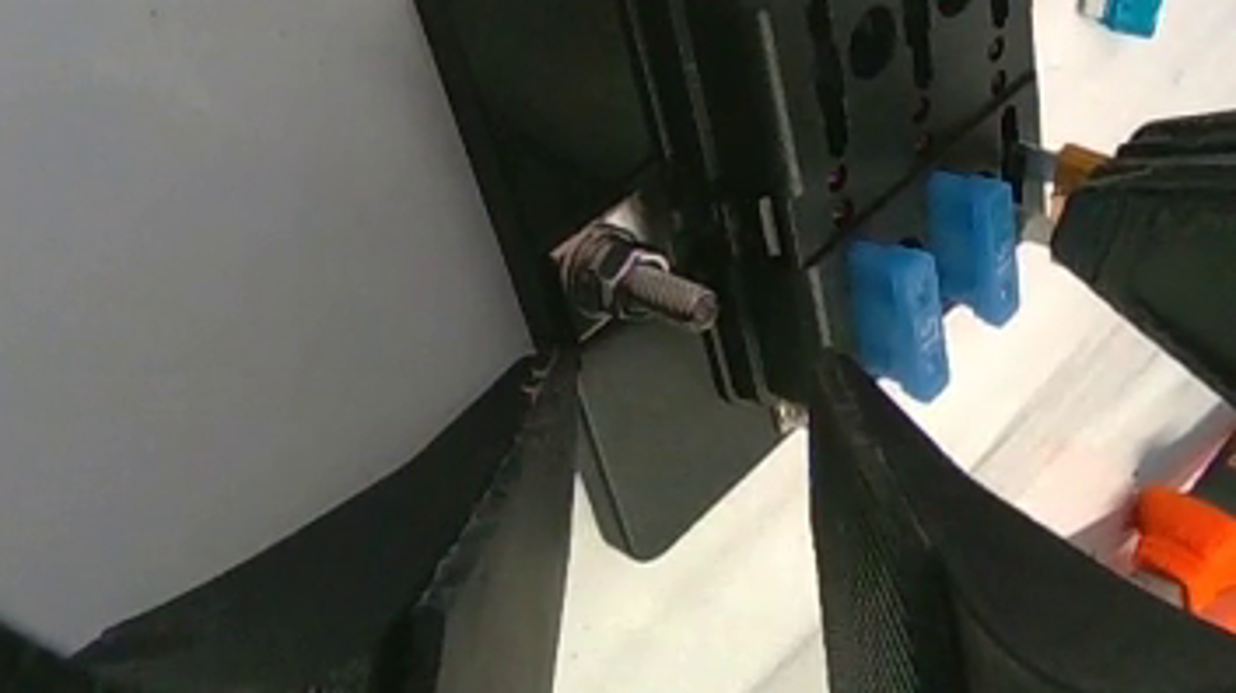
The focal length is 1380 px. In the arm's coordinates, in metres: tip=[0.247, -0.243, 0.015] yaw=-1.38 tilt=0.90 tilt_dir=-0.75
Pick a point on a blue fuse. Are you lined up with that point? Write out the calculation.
Blue fuse: at (894, 278)
Going straight down, the gripper lands at: (632, 369)
Gap right in the image ≈ 0.018 m
Gap up in the image ≈ 0.013 m
Image right, in the arm's axes = (cos(yaw), sin(yaw)) = (cos(-1.38), sin(-1.38)) = (0.190, -0.982)
Image up, in the arm's axes = (-sin(yaw), cos(yaw)) = (0.982, 0.190)
Move = gap right * image right + gap up * image up = 0.018 * (0.190, -0.982) + 0.013 * (0.982, 0.190) = (0.016, -0.015) m
New position = tip + move = (0.247, -0.243) + (0.016, -0.015) = (0.263, -0.258) m
Distance to move = sqrt(0.016^2 + (-0.015)^2) = 0.022 m
Lined up (within 0.02 m)? 0.022 >= 0.02, so no
